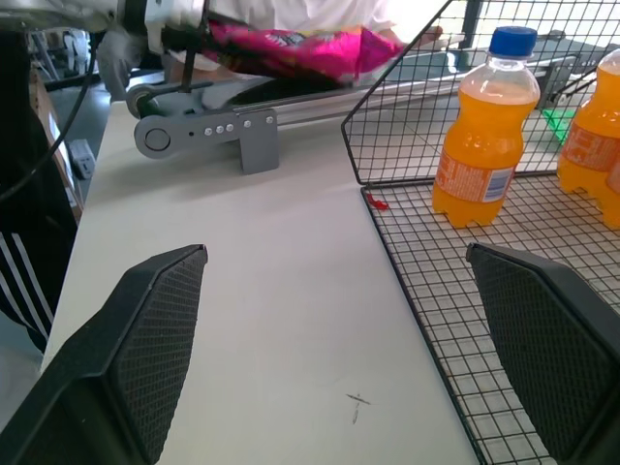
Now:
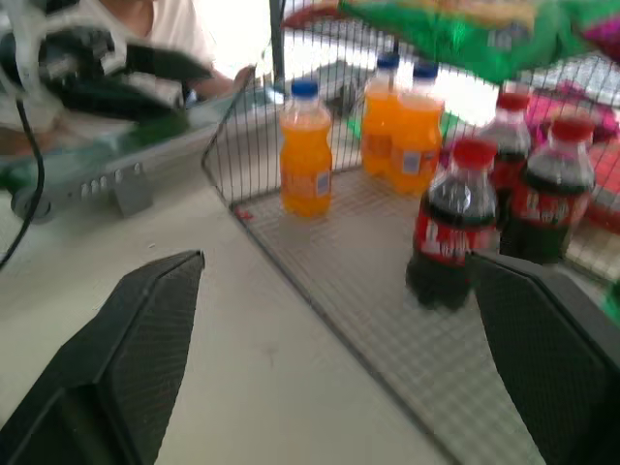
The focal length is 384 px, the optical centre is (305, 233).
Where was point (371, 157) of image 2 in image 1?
[575, 166]
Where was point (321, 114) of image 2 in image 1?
[525, 84]
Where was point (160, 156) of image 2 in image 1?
[299, 110]
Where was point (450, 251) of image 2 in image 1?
out of view
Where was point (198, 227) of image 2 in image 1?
[318, 202]
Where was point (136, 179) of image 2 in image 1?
[265, 132]
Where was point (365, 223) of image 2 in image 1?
[545, 256]
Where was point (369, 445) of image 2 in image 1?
out of view
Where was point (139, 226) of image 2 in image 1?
[257, 185]
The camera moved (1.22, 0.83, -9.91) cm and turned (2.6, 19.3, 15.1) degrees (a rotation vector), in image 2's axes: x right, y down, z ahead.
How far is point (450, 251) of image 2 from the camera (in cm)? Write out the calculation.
In image 1: out of view, so can't triangulate
Depth by eye ≈ 30.3 cm
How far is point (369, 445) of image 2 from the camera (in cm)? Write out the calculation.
In image 1: out of view, so can't triangulate
Depth by eye ≈ 25.5 cm
